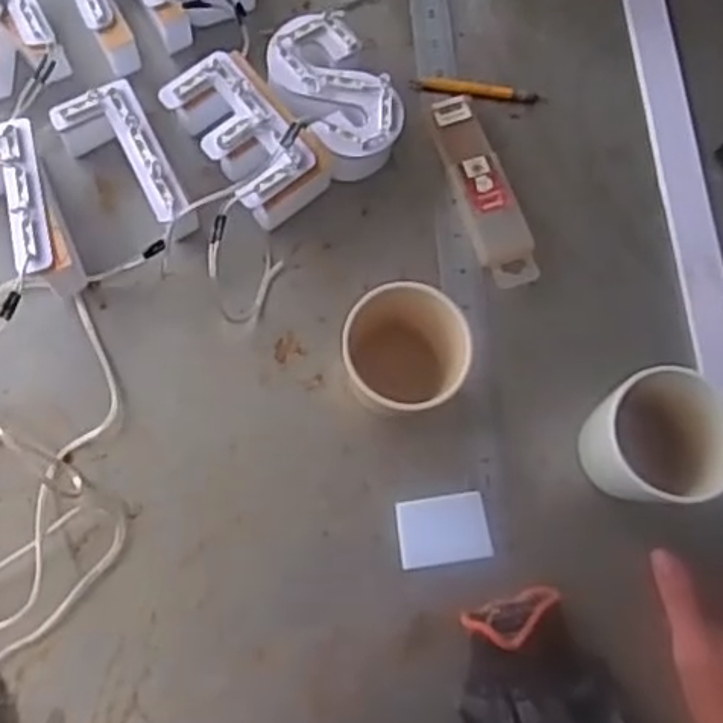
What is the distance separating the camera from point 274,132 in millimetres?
616

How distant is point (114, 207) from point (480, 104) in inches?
10.91

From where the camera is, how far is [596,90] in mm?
689

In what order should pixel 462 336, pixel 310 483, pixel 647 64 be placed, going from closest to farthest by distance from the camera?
1. pixel 462 336
2. pixel 310 483
3. pixel 647 64

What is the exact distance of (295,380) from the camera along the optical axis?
62.8 cm

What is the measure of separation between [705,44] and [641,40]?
0.157ft

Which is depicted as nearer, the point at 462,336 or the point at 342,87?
the point at 462,336

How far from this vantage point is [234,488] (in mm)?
614

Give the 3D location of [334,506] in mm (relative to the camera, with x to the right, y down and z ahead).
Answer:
(-18, 89, 619)

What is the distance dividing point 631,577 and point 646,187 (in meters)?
0.26

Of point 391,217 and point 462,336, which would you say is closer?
point 462,336

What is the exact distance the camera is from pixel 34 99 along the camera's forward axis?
0.66m

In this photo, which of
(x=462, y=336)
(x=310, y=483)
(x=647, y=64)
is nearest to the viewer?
(x=462, y=336)

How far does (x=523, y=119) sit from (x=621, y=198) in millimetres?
91

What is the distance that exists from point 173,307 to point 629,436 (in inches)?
11.88

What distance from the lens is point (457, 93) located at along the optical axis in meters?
0.68

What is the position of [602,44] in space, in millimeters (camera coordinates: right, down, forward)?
(182, -240, 705)

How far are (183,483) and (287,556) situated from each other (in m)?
0.08

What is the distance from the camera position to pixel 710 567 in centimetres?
63.2

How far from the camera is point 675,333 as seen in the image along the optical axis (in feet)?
2.13

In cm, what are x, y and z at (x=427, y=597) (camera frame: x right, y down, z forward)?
(3.8, 14.1, 61.0)

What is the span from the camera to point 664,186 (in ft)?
2.24

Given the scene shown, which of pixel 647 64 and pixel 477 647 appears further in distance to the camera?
pixel 647 64
